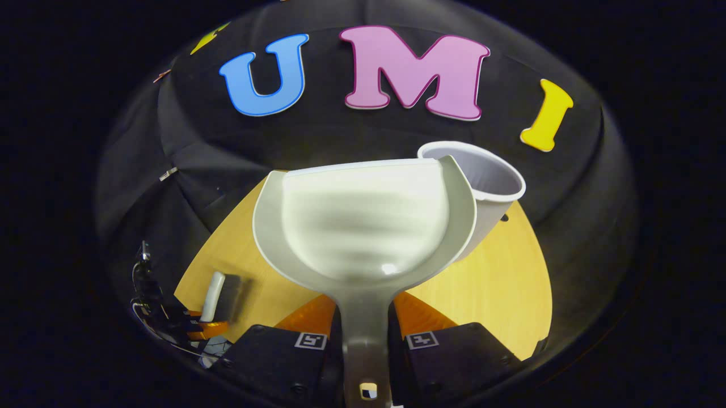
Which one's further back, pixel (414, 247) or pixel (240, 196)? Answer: Pixel (240, 196)
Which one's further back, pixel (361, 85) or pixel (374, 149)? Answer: Pixel (374, 149)
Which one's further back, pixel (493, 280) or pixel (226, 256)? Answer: Pixel (226, 256)
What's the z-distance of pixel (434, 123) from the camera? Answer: About 271 millimetres
